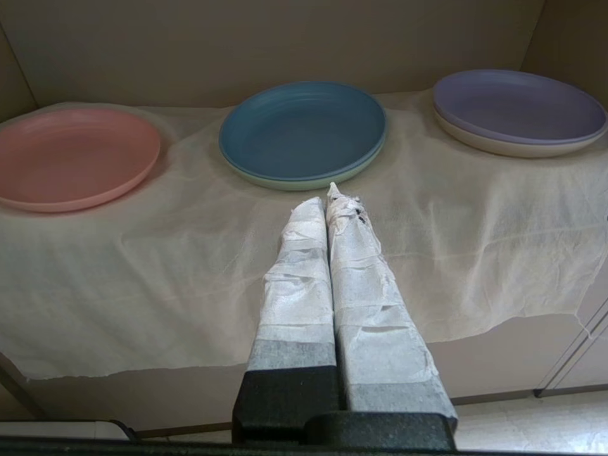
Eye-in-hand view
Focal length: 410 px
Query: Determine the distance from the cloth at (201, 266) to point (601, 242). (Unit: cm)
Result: 45 cm
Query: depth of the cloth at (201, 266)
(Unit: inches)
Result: 17 in
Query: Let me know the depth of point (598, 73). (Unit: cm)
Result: 53 cm
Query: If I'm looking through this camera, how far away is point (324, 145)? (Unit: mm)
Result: 477 mm
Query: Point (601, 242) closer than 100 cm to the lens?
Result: yep
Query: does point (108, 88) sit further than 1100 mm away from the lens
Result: nope
